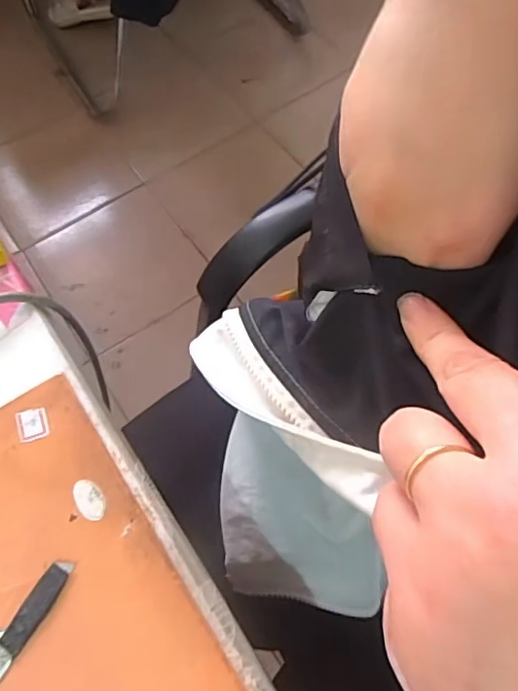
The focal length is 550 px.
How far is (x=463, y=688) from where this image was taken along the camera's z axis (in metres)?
0.140

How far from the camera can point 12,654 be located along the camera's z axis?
223 mm

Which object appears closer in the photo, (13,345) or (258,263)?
(13,345)

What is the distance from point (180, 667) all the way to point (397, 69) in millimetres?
241

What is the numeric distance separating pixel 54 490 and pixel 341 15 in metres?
1.483

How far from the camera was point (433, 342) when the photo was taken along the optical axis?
0.640ft

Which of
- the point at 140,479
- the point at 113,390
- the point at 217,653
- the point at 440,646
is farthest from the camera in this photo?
the point at 113,390

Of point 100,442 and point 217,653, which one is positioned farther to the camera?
point 100,442

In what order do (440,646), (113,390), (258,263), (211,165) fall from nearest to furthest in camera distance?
(440,646)
(258,263)
(113,390)
(211,165)

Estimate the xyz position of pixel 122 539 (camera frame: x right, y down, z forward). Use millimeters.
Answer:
(-64, 87, 245)

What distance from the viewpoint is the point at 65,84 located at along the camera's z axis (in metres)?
1.284

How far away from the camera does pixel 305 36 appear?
1342mm

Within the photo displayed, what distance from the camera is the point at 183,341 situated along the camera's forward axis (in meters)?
1.045

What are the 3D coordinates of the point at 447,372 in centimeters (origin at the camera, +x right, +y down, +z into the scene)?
(5.6, 0.8, 18.0)

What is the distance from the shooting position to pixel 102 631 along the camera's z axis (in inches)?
9.12

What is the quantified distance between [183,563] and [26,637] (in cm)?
7.3

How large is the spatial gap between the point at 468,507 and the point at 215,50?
4.752 ft

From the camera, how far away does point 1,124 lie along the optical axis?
1191 mm

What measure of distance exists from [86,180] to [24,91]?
1.005 feet

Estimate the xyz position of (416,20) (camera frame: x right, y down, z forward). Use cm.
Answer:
(4.9, -10.5, 18.2)

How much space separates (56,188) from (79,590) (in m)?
1.118

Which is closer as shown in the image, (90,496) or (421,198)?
(421,198)

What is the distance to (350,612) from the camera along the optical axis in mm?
320
